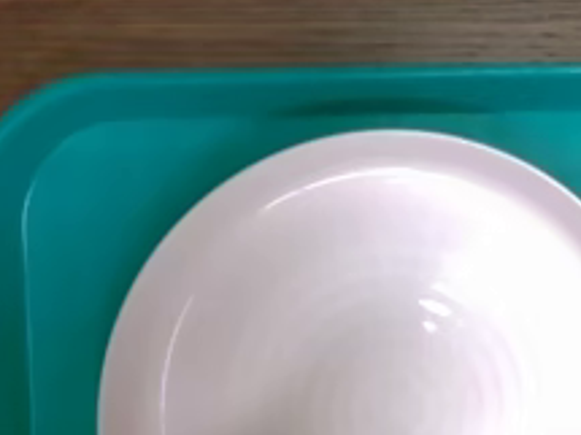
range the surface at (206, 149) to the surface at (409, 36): 3.1in.
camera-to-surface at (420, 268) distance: 11.6in.
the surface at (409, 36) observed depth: 12.0in.
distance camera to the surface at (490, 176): 11.2in.
